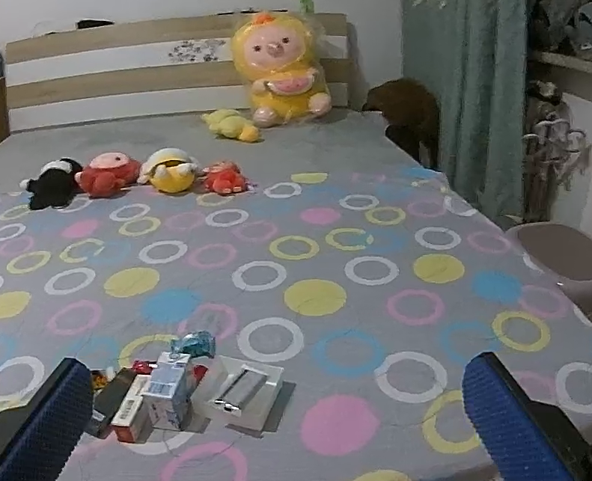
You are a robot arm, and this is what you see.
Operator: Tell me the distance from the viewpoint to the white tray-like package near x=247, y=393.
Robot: That's 551 mm.
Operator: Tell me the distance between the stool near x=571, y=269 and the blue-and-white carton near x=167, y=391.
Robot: Around 848 mm.
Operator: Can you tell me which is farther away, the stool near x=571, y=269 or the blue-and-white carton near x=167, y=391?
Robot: The stool lies farther out.
